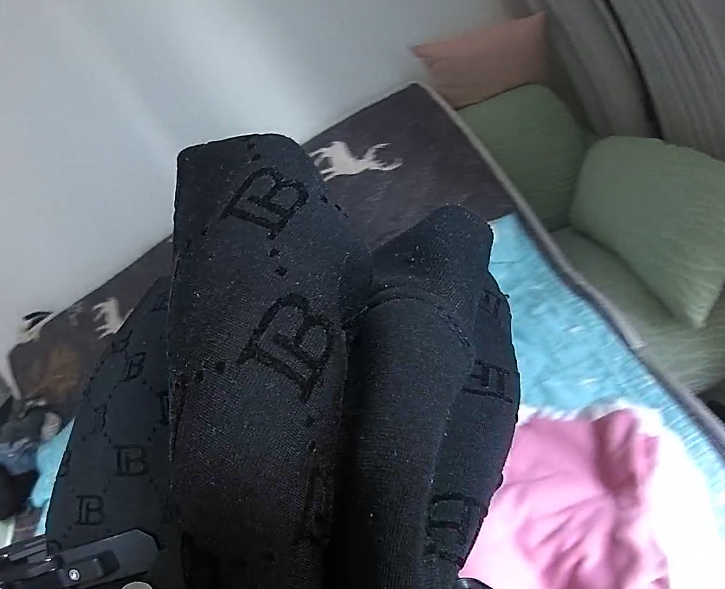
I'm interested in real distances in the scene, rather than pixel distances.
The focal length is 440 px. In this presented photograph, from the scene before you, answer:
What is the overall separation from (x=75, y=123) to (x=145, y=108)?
28.6cm

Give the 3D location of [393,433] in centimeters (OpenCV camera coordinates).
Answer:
(0.6, 2.6, 7.9)

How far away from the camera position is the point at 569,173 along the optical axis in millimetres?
1095

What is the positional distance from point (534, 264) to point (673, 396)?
48.7 centimetres

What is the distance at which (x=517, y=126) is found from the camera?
3.625 feet

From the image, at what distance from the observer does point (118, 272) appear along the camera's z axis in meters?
1.461

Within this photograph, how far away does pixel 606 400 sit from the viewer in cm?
49.1

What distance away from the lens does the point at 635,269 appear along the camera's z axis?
0.771 meters

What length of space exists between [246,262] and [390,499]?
5.7 centimetres

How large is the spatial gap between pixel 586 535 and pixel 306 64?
139.5cm

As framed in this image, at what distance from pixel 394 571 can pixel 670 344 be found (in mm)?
707

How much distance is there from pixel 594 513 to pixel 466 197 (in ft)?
2.791

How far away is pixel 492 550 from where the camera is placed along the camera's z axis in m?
0.291

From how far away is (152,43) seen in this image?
118.3 cm

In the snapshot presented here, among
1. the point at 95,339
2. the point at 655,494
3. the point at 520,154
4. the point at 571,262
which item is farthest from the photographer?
the point at 95,339

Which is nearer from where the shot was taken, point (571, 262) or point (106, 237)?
point (571, 262)

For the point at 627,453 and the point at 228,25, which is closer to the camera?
the point at 627,453

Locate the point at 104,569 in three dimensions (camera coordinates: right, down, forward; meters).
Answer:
(-0.079, 0.082, 0.097)

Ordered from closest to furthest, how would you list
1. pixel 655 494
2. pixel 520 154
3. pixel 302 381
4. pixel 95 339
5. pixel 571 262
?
1. pixel 302 381
2. pixel 655 494
3. pixel 571 262
4. pixel 520 154
5. pixel 95 339

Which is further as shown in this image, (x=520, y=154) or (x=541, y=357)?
(x=520, y=154)

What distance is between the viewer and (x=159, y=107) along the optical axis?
4.180 ft

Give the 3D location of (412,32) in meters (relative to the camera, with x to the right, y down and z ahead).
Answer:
(0.187, -0.860, 1.222)

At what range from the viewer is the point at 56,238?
1393 millimetres
